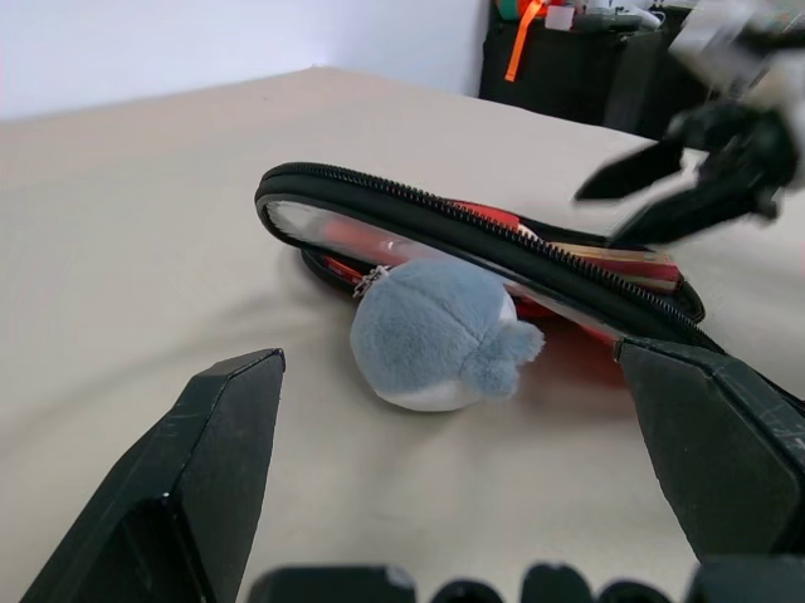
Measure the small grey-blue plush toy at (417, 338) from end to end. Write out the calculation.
Physical span ≈ 7.1 cm
Edge pixels: (353, 353), (516, 316)
Span in the image = √((516 − 353)² + (353 − 316)²) = 167 px
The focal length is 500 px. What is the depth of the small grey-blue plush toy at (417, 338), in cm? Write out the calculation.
Depth = focal length × physical span / span in the image = 500 × 7.1 / 167 = 21.3 cm
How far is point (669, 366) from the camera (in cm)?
8.6
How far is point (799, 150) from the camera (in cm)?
21.8
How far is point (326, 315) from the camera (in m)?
0.283
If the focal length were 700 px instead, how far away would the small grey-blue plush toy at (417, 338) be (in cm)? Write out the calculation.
Depth = focal length × physical span / span in the image = 700 × 7.1 / 167 = 29.8 cm
